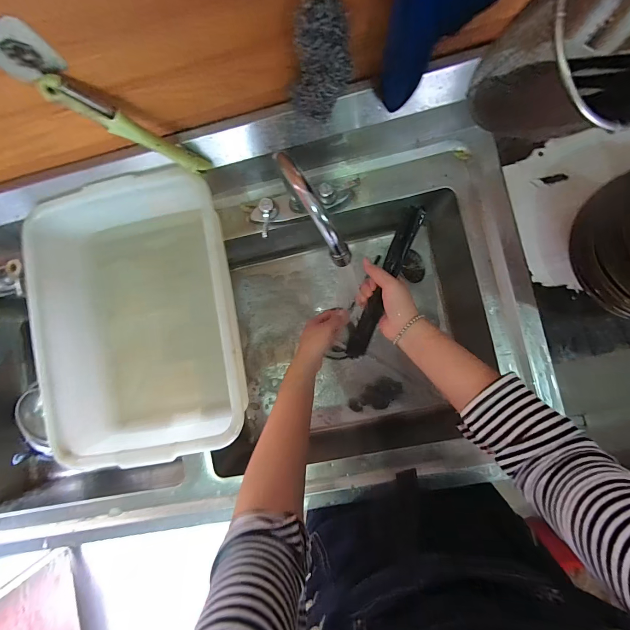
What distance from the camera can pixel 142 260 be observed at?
567 mm

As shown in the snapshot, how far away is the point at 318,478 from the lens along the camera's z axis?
0.525 metres

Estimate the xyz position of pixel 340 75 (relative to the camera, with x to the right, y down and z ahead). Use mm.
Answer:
(28, -265, 359)

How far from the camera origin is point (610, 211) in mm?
386

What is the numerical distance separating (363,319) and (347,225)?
277mm

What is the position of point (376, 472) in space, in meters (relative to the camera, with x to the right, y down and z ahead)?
(0.100, 0.254, 0.526)

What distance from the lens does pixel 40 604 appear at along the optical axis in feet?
3.335

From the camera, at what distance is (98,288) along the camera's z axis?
21.51 inches

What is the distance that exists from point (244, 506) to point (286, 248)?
0.521 metres

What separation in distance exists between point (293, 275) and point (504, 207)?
16.73 inches

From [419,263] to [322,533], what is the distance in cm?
54.1

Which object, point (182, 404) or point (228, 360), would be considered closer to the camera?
point (228, 360)

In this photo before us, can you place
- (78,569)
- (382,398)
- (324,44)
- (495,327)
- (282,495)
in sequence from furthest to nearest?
(78,569) > (382,398) > (495,327) > (282,495) > (324,44)

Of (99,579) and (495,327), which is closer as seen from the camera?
(495,327)

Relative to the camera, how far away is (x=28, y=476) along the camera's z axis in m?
0.746

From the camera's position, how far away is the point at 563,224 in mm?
505

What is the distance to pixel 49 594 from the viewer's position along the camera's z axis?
1.049 metres

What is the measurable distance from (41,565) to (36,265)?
1.153 metres

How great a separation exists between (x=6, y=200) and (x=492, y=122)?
766mm

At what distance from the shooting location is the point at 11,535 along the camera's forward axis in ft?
1.988

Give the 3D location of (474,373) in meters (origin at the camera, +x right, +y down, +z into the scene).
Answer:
(0.192, 0.071, 0.394)

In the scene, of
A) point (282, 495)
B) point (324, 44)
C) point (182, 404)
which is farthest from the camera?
point (182, 404)

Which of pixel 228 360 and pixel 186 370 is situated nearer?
pixel 228 360
